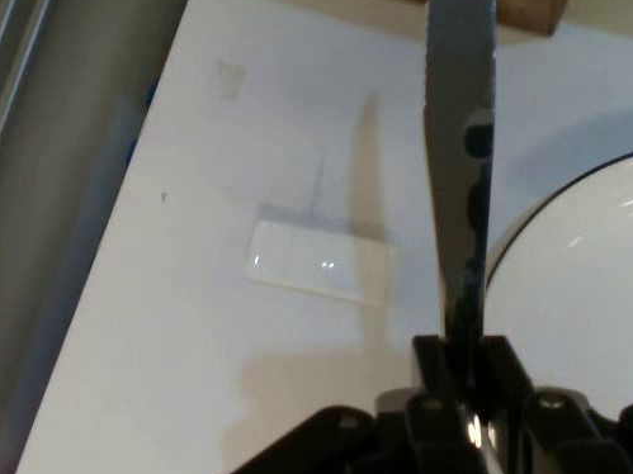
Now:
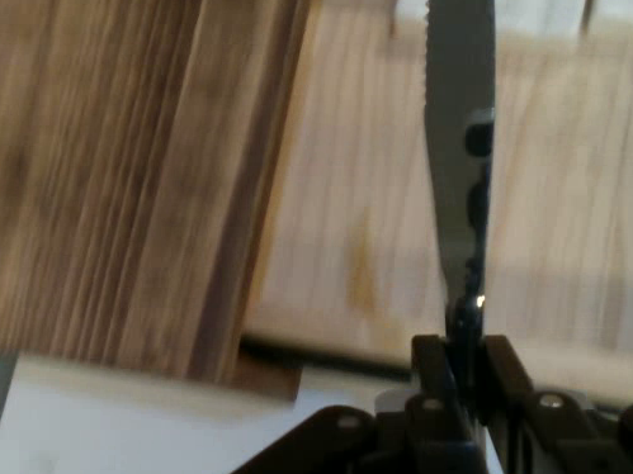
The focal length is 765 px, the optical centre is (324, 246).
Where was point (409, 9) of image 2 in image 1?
out of view
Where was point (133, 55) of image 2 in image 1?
out of view
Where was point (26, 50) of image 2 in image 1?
out of view
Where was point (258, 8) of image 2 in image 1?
out of view
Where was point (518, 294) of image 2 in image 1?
out of view
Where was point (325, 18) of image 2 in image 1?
out of view
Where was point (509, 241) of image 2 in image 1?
out of view
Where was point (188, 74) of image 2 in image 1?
out of view
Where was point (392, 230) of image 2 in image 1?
out of view
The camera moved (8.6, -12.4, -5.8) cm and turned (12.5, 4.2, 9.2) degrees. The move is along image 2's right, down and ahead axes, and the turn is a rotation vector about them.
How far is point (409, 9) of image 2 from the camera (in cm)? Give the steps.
Match in image 1: out of view, so can't triangulate
Depth ≈ 45.0 cm
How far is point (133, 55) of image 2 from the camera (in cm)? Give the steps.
Match in image 1: out of view, so can't triangulate
Depth ≈ 37.5 cm
